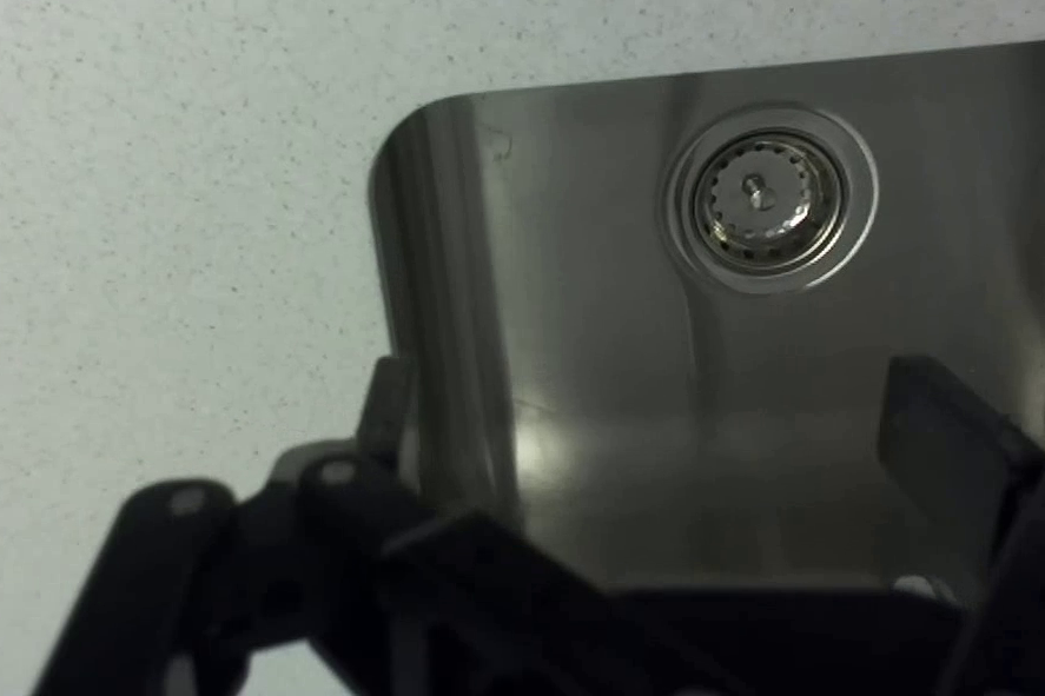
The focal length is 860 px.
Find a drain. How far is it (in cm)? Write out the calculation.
Location: (771, 179)
Opposite edges: (670, 207), (876, 191)
Span in pixels = √((876 - 670)² + (207 - 191)²) = 207 px
Actual span ≈ 11.7 cm
Depth = focal length · actual span / span in pixels = 860 · 11.7 / 207 = 48.6 cm
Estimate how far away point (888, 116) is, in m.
0.476
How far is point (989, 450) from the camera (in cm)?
12.6
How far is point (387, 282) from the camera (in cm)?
37.8
